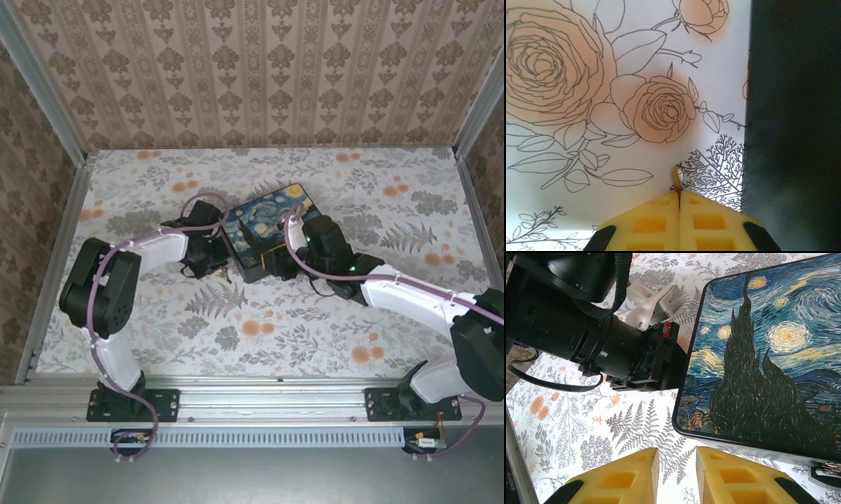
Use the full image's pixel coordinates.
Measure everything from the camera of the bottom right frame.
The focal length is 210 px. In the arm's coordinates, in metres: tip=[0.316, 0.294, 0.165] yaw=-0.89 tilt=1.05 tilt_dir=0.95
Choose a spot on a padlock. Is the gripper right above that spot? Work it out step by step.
Padlock: pixel (826, 470)
Where the gripper would land: (716, 471)
Gap right in the image: about 0.070 m
Gap up in the image: about -0.001 m
Image right, in the arm's axes = (cos(yaw), sin(yaw)) = (cos(-0.89), sin(-0.89)) = (0.629, -0.777)
Image up, in the arm's axes = (-sin(yaw), cos(yaw)) = (0.777, 0.629)
Move = gap right * image right + gap up * image up = 0.070 * (0.629, -0.777) + (-0.001) * (0.777, 0.629) = (0.043, -0.055) m
Goal = tip + move = (0.316, 0.294) + (0.043, -0.055) = (0.359, 0.239) m
Length of the move = sqrt(0.043^2 + (-0.055)^2) = 0.070 m
Lined up (within 0.02 m)? 0.070 >= 0.02, so no
